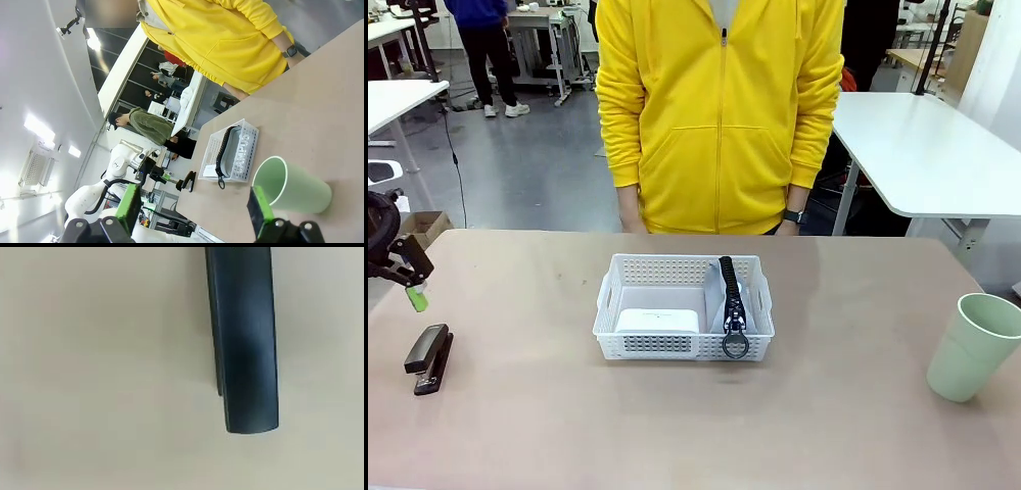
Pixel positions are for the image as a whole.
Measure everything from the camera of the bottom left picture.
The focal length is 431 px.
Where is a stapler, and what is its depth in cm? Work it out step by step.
Pixel: (241, 311)
Edge pixels: (211, 318), (274, 312)
Size in the image = √((274 − 211)² + (318 − 312)²) = 63 px
Real size ≈ 3.0 cm
Distance = focal length × real size ÷ size in the image = 431 × 3.0 ÷ 63 = 20.5 cm
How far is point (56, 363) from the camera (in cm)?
25.7
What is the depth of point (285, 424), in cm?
29.7
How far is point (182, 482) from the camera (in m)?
0.323
